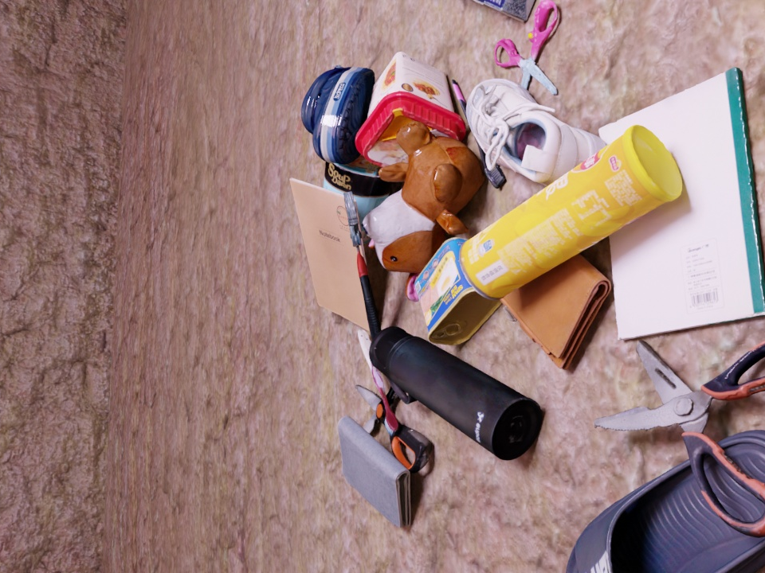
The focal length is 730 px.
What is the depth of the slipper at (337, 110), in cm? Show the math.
Opposite edges: (345, 67), (326, 161)
Physical span parallel to the image plane ≈ 13.3 cm
Apparent span = √((345 - 326)² + (161 - 67)²) = 96 px
Distance = focal length × physical span / apparent span = 730 × 13.3 / 96 = 101.1 cm
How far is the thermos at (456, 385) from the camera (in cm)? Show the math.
Opposite edges: (374, 336), (535, 443)
Physical span parallel to the image plane ≈ 21.8 cm
Apparent span = √((535 - 374)² + (443 - 336)²) = 193 px
Distance = focal length × physical span / apparent span = 730 × 21.8 / 193 = 82.5 cm
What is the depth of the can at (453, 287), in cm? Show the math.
Opposite edges: (432, 256), (474, 335)
Physical span parallel to the image plane ≈ 10.3 cm
Apparent span = √((474 - 432)² + (335 - 256)²) = 89 px
Distance = focal length × physical span / apparent span = 730 × 10.3 / 89 = 84.5 cm
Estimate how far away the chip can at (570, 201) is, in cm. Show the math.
Opposite edges: (464, 271), (672, 154)
Physical span parallel to the image plane ≈ 21.8 cm
Apparent span = √((672 - 464)² + (271 - 154)²) = 239 px
Distance = focal length × physical span / apparent span = 730 × 21.8 / 239 = 66.6 cm
